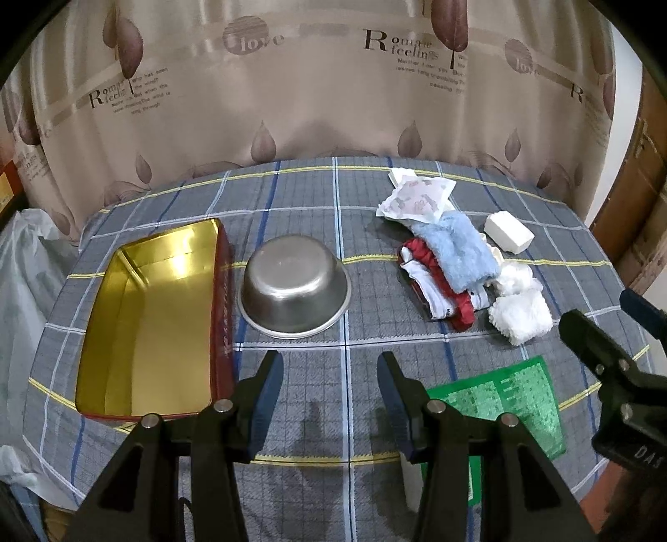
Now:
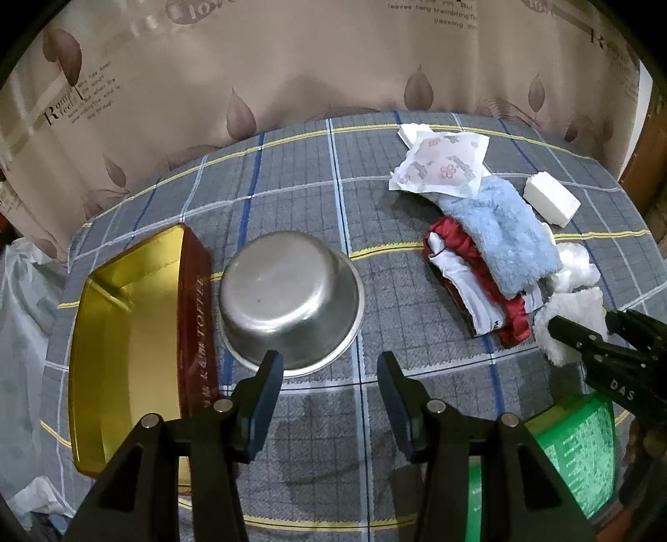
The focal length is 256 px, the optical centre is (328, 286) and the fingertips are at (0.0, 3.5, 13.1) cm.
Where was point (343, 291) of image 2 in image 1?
[336, 282]
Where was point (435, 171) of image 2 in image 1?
[411, 204]
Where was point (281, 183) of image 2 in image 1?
[293, 203]
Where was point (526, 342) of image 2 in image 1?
[474, 329]
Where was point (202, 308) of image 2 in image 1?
[226, 284]
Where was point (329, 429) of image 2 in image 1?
[320, 378]
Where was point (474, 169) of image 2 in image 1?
[439, 204]
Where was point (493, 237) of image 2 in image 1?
[447, 251]
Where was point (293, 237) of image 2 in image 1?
[305, 239]
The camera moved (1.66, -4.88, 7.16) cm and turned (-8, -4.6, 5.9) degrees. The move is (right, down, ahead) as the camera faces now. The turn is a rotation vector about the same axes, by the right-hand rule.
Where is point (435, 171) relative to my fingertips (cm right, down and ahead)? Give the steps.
Match in image 1: (411, 204)
Lens distortion: too large to triangulate
Depth ≈ 19.1 cm
Right of the camera ≈ 9.2 cm
Down from the camera ≈ -10.0 cm
From the fingertips = (right, down, depth) - fingertips = (9.2, -10.0, 19.1) - (0.0, 3.5, 13.1) = (9.2, -13.5, 6.0) cm
Is that point where the fingertips would close? no
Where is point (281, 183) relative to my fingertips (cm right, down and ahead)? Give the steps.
Match in image 1: (293, 203)
Lens distortion: small
With the camera's turn undone = (293, 203) rotated by (8, 4.6, -5.9) degrees = (302, 166)
Parallax in x = 302 - 281 = 21 px
Pixels from centre = 302 - 328 = -26 px
Depth = (focal length · move right - pixels from centre · move ahead) / parallax = (256 · 1.66 - (-26) · 7.16) / 21 = (424.96 - (-186.16)) / 21 = 611.12 / 21 = 29.1 cm
Right of the camera ≈ -5.8 cm
Down from the camera ≈ -12.6 cm
From the fingertips = (right, down, depth) - fingertips = (-5.8, -12.6, 29.1) - (0.0, 3.5, 13.1) = (-5.8, -16.1, 16.0) cm
Is that point where the fingertips would close? no
